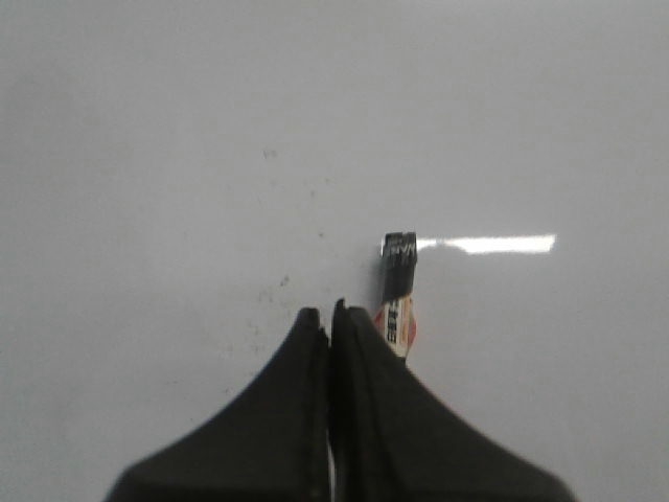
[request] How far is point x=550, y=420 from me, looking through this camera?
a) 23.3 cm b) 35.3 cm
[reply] b)
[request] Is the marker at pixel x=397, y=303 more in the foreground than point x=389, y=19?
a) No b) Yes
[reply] b)
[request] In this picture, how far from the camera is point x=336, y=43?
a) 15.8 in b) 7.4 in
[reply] a)
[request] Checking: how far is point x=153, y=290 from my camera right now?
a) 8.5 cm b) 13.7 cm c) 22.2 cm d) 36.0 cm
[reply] d)
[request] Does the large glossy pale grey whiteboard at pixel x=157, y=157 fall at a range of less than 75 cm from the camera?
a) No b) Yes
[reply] b)
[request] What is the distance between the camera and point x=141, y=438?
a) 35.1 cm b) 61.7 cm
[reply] a)
